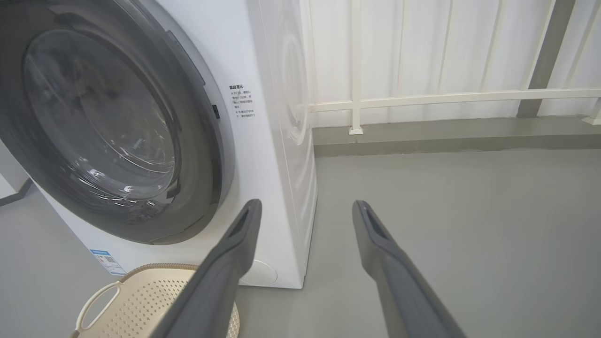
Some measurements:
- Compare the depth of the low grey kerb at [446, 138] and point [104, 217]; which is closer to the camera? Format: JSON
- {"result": "point [104, 217]"}
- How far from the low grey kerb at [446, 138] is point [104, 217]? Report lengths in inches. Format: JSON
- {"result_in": 46.1}
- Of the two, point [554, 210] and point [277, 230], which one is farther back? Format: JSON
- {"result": "point [554, 210]"}
